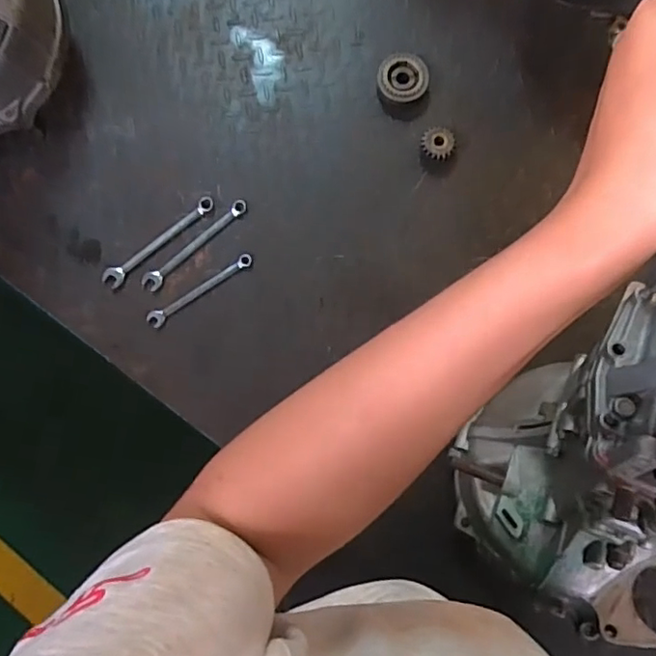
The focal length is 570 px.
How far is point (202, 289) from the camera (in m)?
0.741
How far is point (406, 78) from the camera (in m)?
0.782
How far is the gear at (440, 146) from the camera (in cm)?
76.6
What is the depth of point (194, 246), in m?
0.762
